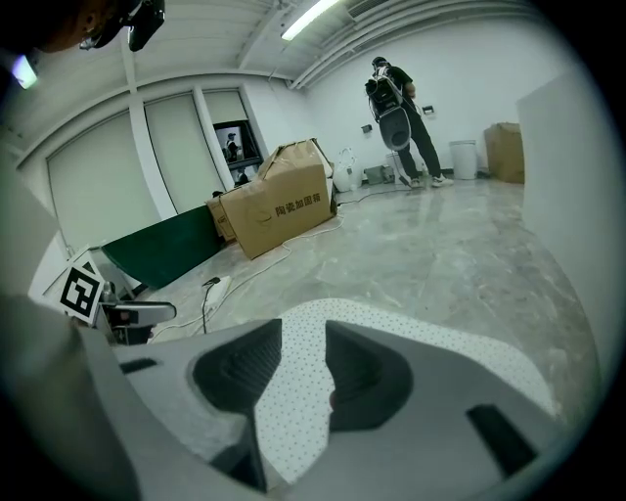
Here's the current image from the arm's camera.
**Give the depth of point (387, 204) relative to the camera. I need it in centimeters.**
106.8

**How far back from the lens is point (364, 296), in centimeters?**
38.7

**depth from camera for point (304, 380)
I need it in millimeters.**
236

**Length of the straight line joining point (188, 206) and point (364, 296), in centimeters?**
239.3

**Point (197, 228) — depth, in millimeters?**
1262

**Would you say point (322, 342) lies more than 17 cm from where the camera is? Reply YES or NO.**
YES

